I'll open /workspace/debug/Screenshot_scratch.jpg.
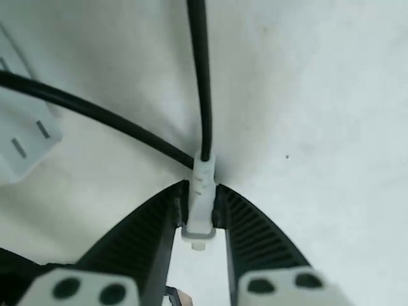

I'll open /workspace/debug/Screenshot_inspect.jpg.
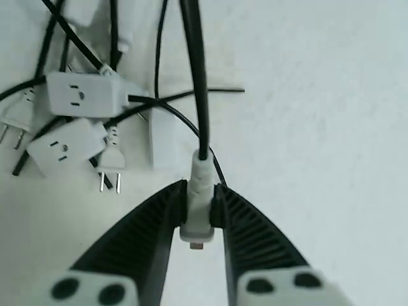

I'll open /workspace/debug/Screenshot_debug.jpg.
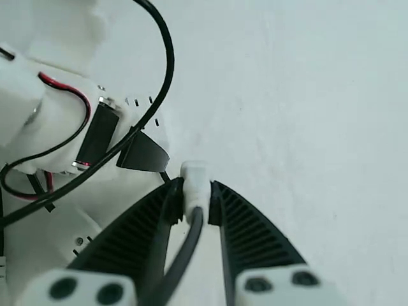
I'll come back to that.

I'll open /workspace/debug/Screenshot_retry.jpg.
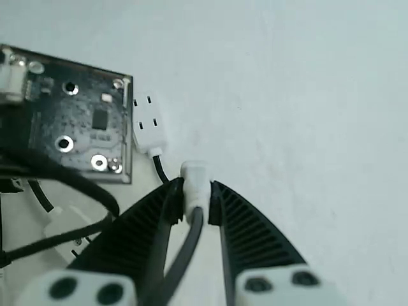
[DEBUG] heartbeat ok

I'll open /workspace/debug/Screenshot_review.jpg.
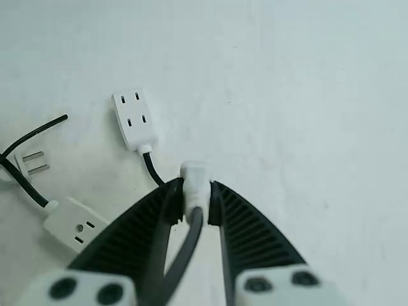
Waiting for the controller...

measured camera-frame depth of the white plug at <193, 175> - 14 centimeters.
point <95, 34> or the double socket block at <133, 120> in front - The double socket block at <133, 120>.
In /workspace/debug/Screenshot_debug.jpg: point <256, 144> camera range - 26 centimeters.
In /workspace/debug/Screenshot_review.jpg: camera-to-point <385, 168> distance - 25 centimeters.
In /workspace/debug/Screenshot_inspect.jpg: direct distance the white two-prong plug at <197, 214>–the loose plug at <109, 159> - 14 centimeters.
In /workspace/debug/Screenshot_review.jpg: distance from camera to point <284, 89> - 28 centimeters.
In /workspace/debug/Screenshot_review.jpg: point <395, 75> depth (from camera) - 29 centimeters.
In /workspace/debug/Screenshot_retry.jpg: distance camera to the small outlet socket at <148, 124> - 24 centimeters.
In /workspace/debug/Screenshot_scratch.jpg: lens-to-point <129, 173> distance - 14 centimeters.
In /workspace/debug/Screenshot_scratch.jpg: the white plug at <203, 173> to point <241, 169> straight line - 2 centimeters.
